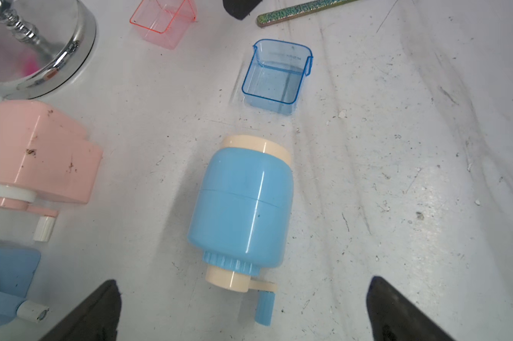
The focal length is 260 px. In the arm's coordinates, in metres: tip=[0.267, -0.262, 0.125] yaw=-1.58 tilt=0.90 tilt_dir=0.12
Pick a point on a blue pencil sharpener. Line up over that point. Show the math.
Blue pencil sharpener: at (239, 224)
Going straight down, the gripper lands at: (247, 282)
Error right in the picture: about -0.001 m
Error up in the picture: about 0.025 m
Picture right, in the arm's axes = (cos(yaw), sin(yaw)) = (cos(-1.58), sin(-1.58)) = (-0.009, -1.000)
Picture up, in the arm's axes = (-sin(yaw), cos(yaw)) = (1.000, -0.009)
Move = error right * picture right + error up * picture up = -0.001 * (-0.009, -1.000) + 0.025 * (1.000, -0.009) = (0.025, 0.001) m
Target = tip + move = (0.267, -0.262) + (0.025, 0.001) = (0.292, -0.261) m
Distance to move = sqrt(0.025^2 + 0.001^2) = 0.025 m
Already lined up (within 0.02 m)? 0.025 >= 0.02, so no
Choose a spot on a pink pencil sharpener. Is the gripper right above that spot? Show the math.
Pink pencil sharpener: at (33, 157)
Going straight down, the gripper lands at: (247, 282)
Error right in the picture: about -0.148 m
Error up in the picture: about 0.073 m
Picture right, in the arm's axes = (cos(yaw), sin(yaw)) = (cos(-1.58), sin(-1.58)) = (-0.009, -1.000)
Picture up, in the arm's axes = (-sin(yaw), cos(yaw)) = (1.000, -0.009)
Move = error right * picture right + error up * picture up = -0.148 * (-0.009, -1.000) + 0.073 * (1.000, -0.009) = (0.074, 0.147) m
Target = tip + move = (0.267, -0.262) + (0.074, 0.147) = (0.341, -0.115) m
Distance to move = sqrt(0.074^2 + 0.147^2) = 0.165 m
Lined up (within 0.02 m)? 0.165 >= 0.02, so no
